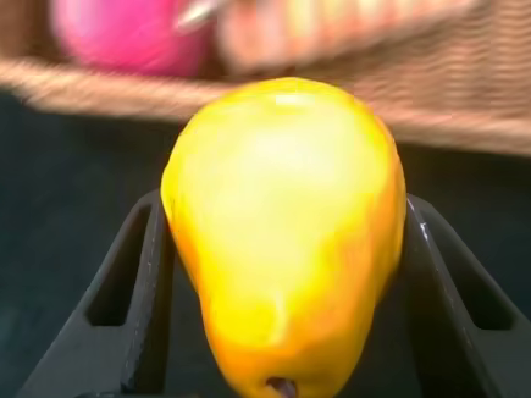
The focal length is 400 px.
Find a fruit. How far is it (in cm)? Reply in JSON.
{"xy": [285, 186], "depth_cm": 9.1}
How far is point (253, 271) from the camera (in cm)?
8.6
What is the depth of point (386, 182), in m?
0.10
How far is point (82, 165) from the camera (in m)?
0.23
